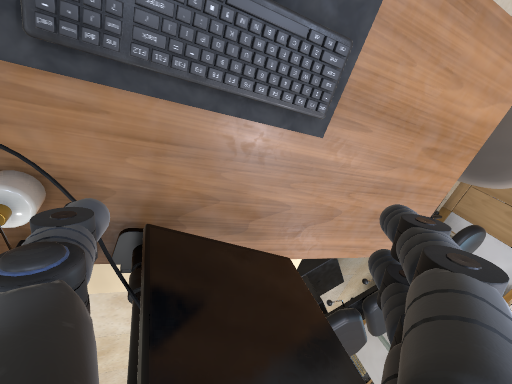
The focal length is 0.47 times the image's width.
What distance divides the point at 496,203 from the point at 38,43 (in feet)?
8.750

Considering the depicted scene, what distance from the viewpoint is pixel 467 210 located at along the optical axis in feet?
6.834

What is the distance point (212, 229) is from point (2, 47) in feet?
1.355

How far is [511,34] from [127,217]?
0.893 metres

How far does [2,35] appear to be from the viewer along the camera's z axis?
11.53 inches

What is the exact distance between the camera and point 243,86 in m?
0.389

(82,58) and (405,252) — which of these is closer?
(405,252)

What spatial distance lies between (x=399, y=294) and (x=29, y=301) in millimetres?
136

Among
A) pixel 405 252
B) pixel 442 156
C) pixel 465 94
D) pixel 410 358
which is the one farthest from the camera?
pixel 442 156

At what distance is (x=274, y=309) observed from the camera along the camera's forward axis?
0.397 m

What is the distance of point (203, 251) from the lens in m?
0.422

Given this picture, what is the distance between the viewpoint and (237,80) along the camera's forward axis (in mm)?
382

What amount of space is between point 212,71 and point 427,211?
31.35 inches

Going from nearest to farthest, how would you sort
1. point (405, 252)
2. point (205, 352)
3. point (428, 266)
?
point (428, 266), point (405, 252), point (205, 352)

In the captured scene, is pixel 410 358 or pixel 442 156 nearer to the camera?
pixel 410 358

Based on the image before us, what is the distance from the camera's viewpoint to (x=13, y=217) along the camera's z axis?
0.350m

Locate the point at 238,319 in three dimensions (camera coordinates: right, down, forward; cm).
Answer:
(-2.4, 17.3, 34.0)

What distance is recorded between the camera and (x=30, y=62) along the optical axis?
31.3cm

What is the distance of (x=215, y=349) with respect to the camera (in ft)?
0.935

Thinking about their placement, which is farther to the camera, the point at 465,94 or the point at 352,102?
the point at 465,94

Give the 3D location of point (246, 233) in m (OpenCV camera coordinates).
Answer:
(-0.022, 0.098, 0.592)

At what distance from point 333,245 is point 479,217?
201.4 cm

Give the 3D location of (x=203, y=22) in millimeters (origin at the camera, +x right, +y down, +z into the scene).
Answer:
(-69, -224, 332)
